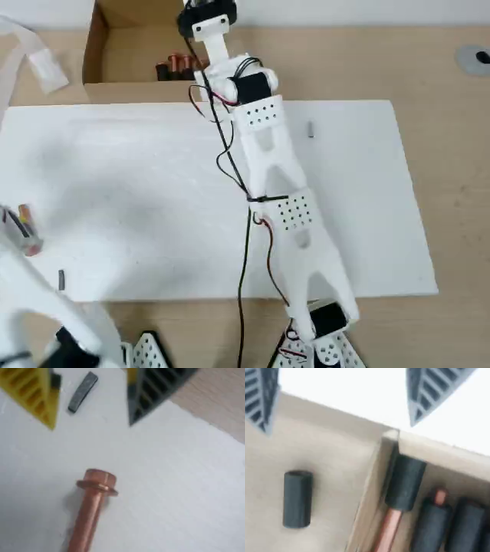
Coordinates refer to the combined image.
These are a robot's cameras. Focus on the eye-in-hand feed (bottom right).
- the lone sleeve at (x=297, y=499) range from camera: 7 inches
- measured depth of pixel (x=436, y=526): 6 inches
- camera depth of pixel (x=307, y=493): 7 inches
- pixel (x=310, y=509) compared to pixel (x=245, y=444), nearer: pixel (x=310, y=509)
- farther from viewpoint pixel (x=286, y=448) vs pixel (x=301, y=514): pixel (x=286, y=448)
